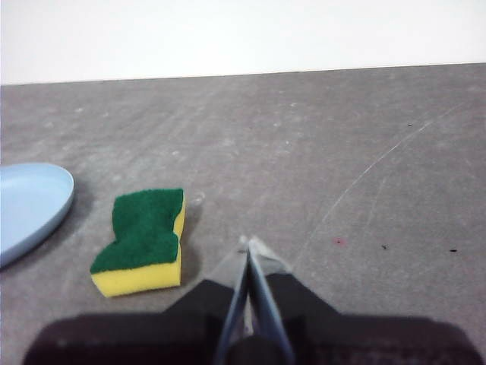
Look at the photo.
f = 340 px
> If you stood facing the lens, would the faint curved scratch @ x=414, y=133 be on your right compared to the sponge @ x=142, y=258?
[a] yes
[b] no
[b] no
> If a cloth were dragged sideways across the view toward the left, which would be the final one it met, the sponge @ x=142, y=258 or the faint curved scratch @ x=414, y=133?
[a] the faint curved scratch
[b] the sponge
[b] the sponge
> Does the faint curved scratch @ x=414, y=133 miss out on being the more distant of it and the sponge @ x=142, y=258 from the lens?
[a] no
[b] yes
[a] no
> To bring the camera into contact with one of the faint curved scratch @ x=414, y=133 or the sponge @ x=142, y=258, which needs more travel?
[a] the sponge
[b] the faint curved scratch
[b] the faint curved scratch
